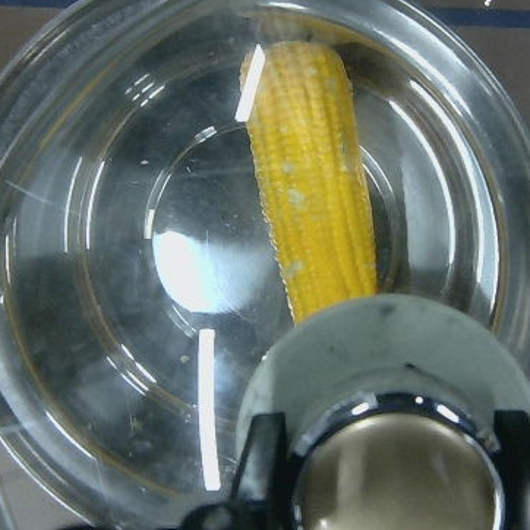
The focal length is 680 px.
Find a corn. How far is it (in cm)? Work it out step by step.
Pixel: (300, 119)
Endpoints: (259, 188), (362, 169)
Apparent size = √((362 − 259)² + (188 − 169)²) = 105 px
Physical size ≈ 4.7 cm
Distance from the camera = focal length × physical size / apparent size = 680 × 4.7 / 105 = 30.4 cm
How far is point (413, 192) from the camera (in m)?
0.327
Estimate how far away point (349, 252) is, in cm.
30.5
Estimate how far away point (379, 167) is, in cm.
33.2
